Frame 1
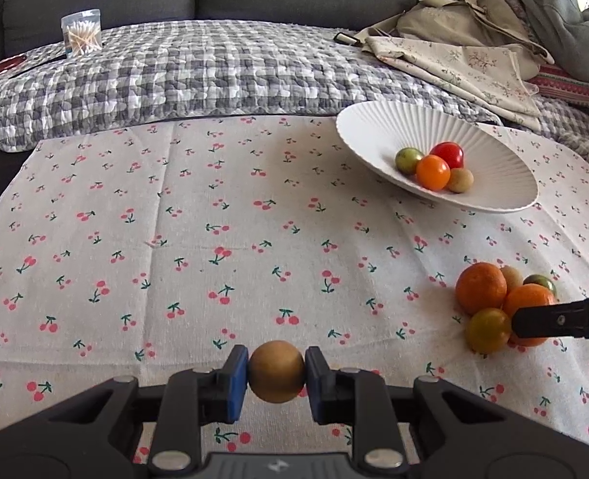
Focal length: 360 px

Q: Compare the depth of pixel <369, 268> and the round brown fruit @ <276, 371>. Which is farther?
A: Pixel <369, 268>.
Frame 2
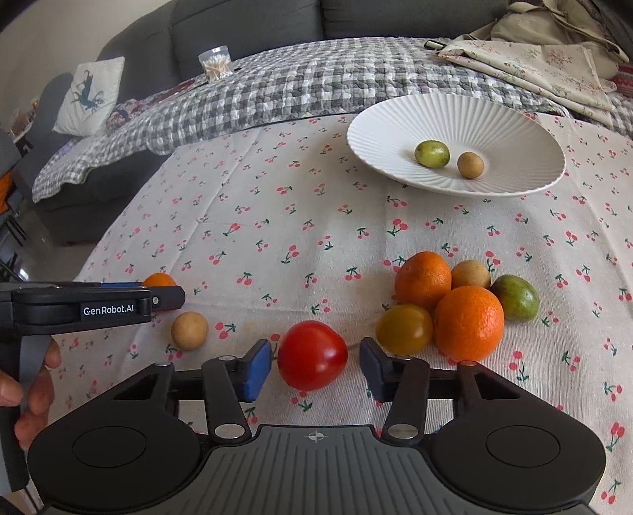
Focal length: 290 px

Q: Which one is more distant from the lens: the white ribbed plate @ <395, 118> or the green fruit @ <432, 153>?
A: The white ribbed plate.
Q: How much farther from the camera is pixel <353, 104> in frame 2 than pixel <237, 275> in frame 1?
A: 0.125m.
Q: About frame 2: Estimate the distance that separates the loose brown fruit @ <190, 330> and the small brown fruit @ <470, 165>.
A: 0.261m.
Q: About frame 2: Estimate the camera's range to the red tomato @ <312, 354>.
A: 0.123m.
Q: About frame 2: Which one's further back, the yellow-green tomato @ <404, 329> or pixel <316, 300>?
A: Pixel <316, 300>.
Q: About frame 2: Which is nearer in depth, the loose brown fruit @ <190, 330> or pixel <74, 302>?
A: Pixel <74, 302>.
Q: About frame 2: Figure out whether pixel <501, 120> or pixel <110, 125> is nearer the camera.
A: Pixel <501, 120>.
